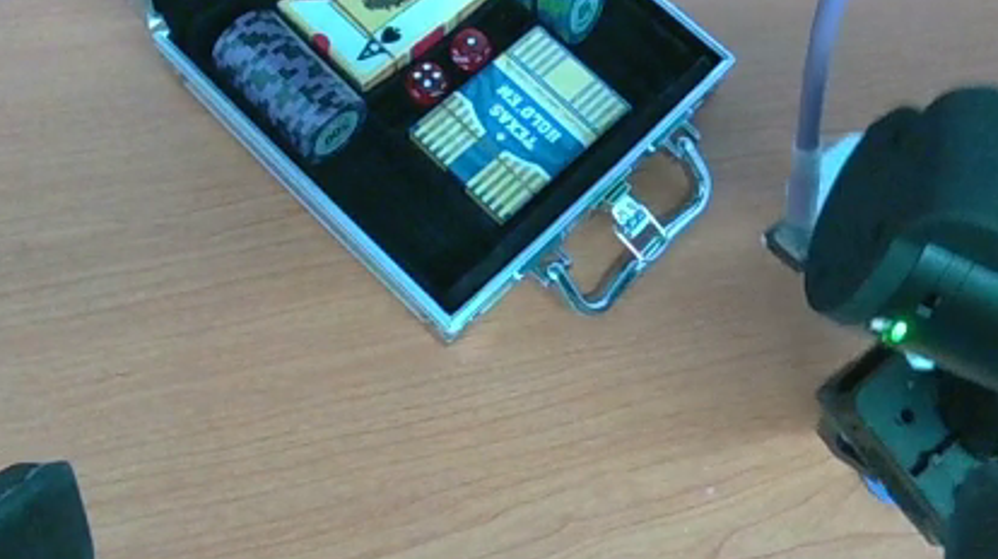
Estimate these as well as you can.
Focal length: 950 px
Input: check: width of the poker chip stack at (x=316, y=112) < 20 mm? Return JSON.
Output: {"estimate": false}
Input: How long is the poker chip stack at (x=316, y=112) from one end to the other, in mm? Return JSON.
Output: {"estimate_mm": 77}
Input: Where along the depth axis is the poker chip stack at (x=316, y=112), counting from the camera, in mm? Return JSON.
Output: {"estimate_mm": 430}
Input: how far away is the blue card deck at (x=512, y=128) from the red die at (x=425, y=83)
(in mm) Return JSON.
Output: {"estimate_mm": 50}
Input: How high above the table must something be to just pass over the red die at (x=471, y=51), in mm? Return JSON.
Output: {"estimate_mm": 21}
